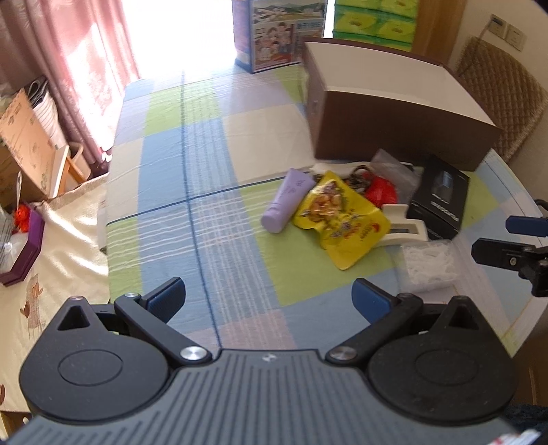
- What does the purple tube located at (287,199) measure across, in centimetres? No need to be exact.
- It measures about 3 centimetres.
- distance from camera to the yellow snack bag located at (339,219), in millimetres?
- About 284 millimetres.
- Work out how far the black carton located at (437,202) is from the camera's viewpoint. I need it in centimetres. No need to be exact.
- The black carton located at (437,202) sits about 28 centimetres away.
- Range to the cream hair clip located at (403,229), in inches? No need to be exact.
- Its depth is about 11 inches.
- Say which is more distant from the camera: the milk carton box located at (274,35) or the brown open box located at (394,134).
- That would be the milk carton box.
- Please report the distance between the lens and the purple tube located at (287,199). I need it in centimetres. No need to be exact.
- Depth: 31 centimetres.
